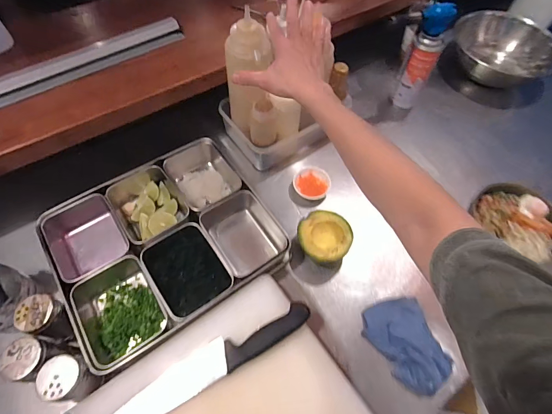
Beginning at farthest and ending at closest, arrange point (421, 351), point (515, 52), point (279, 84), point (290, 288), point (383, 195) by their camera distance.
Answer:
1. point (515, 52)
2. point (290, 288)
3. point (421, 351)
4. point (279, 84)
5. point (383, 195)

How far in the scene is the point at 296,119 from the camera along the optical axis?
2.104 feet

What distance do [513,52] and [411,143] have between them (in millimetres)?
405

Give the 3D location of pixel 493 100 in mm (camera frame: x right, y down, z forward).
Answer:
(588, -287, 870)

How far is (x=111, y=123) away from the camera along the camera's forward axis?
1.779ft

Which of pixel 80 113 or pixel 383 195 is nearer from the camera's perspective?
pixel 383 195

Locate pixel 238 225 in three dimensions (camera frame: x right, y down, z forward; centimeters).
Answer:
(-7.2, 3.6, 63.0)

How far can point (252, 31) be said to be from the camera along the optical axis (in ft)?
1.666

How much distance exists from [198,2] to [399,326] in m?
0.704

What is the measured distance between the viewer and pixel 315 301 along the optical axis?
55.8 centimetres

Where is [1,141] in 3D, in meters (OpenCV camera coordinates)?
(-0.408, -0.098, 0.485)

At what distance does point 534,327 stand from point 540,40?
92.0 centimetres

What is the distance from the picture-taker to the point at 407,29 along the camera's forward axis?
818 millimetres

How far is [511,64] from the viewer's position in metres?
0.833

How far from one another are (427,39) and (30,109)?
0.737 meters

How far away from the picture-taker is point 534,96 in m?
0.848

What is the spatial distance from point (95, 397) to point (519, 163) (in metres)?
1.265

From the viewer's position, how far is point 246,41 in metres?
0.512

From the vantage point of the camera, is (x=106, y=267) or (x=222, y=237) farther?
(x=222, y=237)

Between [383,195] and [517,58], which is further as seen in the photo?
[517,58]

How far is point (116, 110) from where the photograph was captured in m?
0.532

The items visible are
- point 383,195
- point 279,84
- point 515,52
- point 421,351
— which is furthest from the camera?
point 515,52

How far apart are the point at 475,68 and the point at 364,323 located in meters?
0.710
